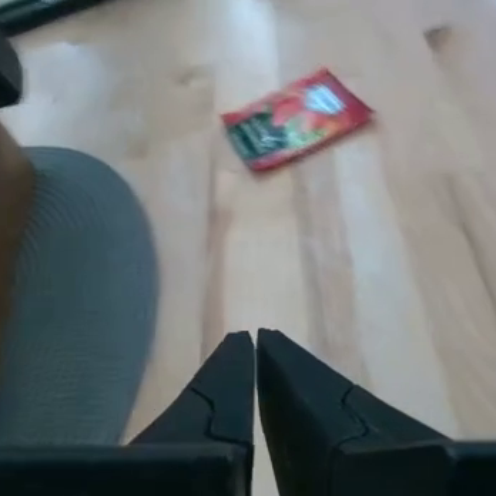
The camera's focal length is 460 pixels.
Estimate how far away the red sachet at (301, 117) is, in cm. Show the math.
Actual size ≈ 7.8 cm
Opposite edges: (234, 149), (353, 93)
Apparent size = √((353 − 234)² + (149 − 93)²) = 132 px
Distance from the camera = focal length × actual size / apparent size = 460 × 7.8 / 132 = 27.2 cm
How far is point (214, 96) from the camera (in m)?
0.330
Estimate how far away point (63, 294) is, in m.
0.254
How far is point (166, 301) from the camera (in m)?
0.227
